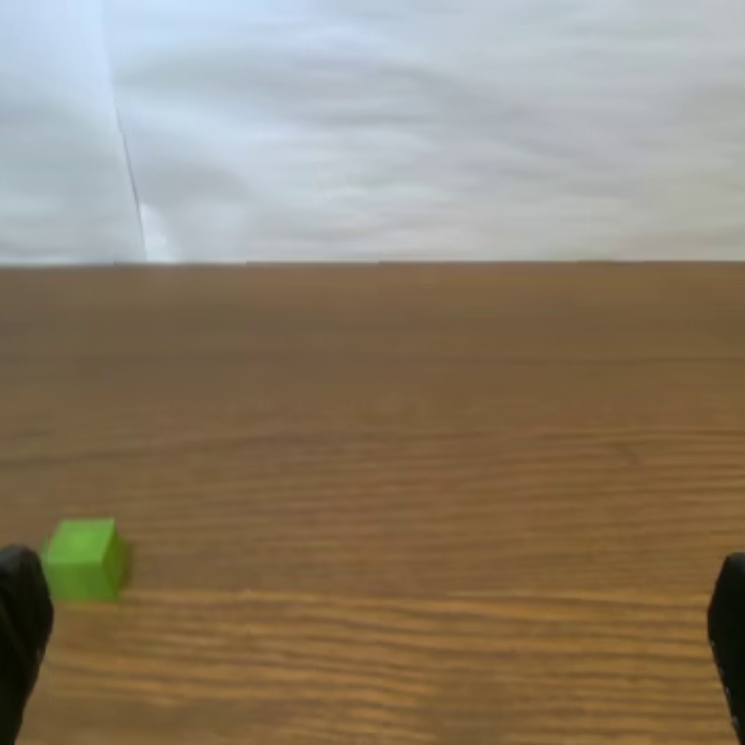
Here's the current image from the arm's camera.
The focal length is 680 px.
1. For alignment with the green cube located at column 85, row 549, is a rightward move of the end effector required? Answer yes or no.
no
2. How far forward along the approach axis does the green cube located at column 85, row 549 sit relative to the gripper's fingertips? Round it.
13 cm
